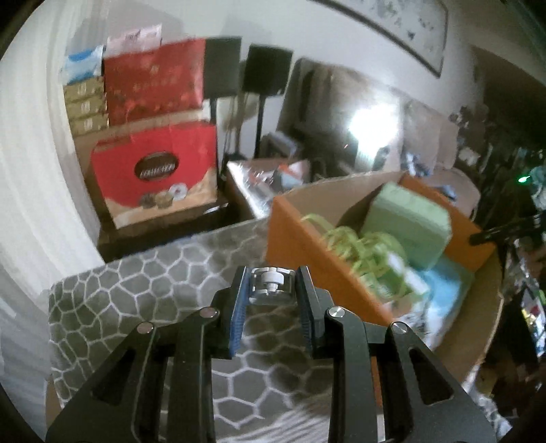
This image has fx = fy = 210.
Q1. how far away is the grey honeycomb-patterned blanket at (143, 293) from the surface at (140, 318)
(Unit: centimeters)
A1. 3.1

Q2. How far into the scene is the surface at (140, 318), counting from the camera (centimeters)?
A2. 17.6

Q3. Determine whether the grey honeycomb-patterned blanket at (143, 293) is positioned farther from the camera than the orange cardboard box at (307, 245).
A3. yep

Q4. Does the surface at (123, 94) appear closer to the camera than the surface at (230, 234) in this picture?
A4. nope

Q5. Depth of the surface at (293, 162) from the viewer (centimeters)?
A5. 82.7

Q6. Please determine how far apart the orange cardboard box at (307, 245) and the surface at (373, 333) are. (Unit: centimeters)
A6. 10.7

